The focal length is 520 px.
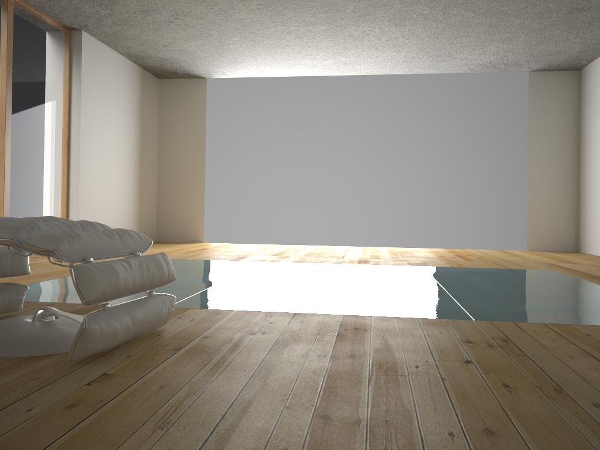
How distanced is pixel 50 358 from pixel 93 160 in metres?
4.78

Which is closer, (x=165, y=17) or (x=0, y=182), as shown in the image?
(x=0, y=182)

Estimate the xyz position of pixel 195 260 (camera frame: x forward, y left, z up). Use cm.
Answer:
(493, 99, -48)

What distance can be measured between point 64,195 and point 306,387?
5.08m

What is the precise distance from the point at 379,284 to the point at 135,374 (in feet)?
7.24

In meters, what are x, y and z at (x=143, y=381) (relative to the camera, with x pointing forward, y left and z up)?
(1.42, 0.43, -0.47)

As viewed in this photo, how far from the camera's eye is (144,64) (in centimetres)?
706

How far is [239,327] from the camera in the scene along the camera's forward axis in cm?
209

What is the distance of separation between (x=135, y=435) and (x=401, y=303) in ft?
6.15

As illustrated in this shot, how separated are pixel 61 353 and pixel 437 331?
1388 millimetres

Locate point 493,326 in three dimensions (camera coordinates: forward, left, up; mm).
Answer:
(2202, -821, -495)

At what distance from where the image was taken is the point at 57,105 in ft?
18.2

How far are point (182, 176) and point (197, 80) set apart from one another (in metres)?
1.45

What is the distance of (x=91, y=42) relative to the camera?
5.92 meters

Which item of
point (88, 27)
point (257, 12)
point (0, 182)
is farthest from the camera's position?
point (88, 27)

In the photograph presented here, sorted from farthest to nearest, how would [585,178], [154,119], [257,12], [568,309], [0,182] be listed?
[154,119]
[585,178]
[257,12]
[0,182]
[568,309]

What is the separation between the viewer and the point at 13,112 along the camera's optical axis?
4.88m

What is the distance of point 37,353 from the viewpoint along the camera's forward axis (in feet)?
5.42

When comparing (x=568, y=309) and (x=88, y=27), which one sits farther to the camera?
(x=88, y=27)

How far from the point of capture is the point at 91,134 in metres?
5.96

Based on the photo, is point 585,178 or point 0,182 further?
point 585,178

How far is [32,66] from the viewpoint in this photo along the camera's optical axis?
202 inches

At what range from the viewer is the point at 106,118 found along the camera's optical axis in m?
6.30
